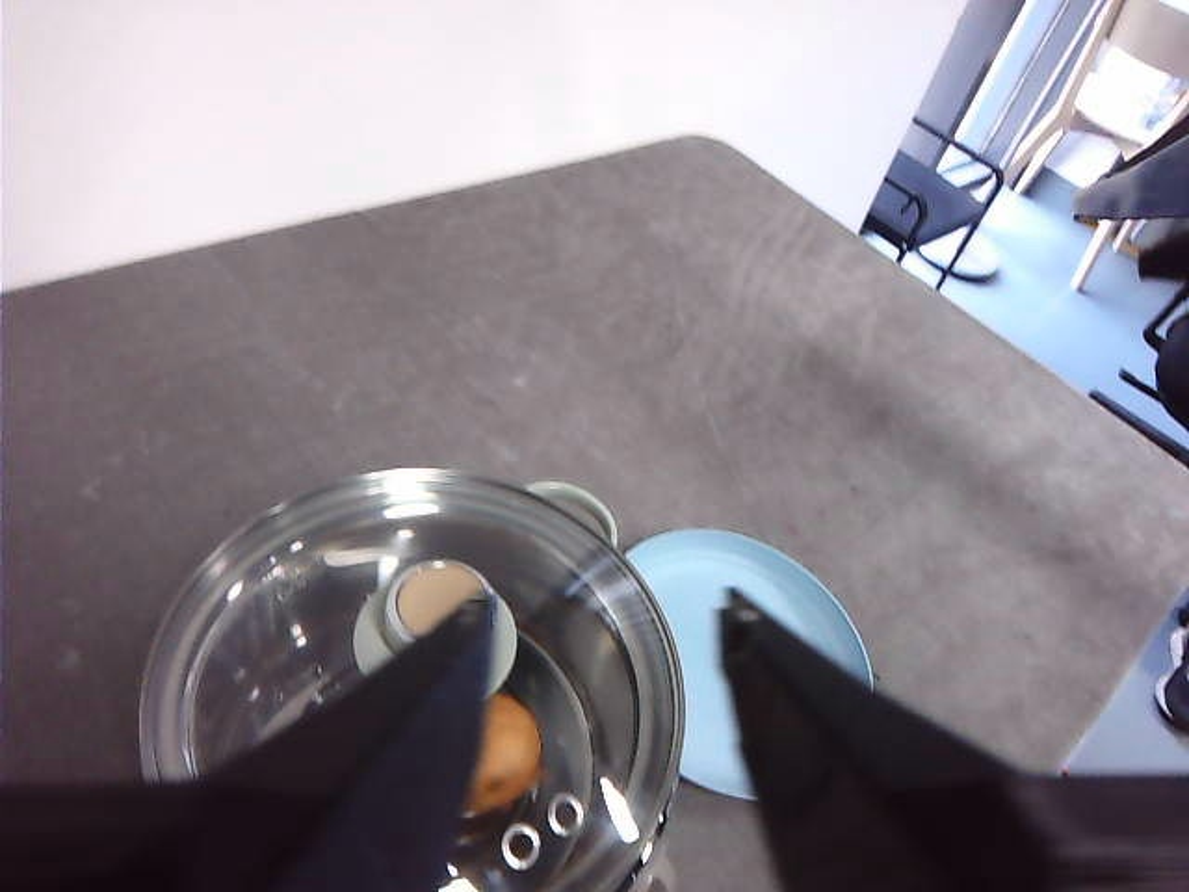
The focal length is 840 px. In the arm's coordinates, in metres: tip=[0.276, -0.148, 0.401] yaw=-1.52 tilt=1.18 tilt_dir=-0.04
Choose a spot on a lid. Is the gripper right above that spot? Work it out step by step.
Lid: at (253, 649)
Going straight down, the gripper lands: below the picture
Error right in the picture ~ -0.121 m
Error up in the picture ~ 0.155 m
Picture right, in the arm's axes = (cos(yaw), sin(yaw)) = (cos(-1.52), sin(-1.52)) = (0.051, -0.999)
Picture up, in the arm's axes = (-sin(yaw), cos(yaw)) = (0.999, 0.051)
Move = error right * picture right + error up * picture up = -0.121 * (0.051, -0.999) + 0.155 * (0.999, 0.051) = (0.149, 0.129) m
New position = tip + move = (0.276, -0.148) + (0.149, 0.129) = (0.425, -0.019) m
Length of the move = sqrt(0.149**2 + 0.129**2) = 0.197 m
Lined up (within 0.02 m)? 0.197 >= 0.02, so no
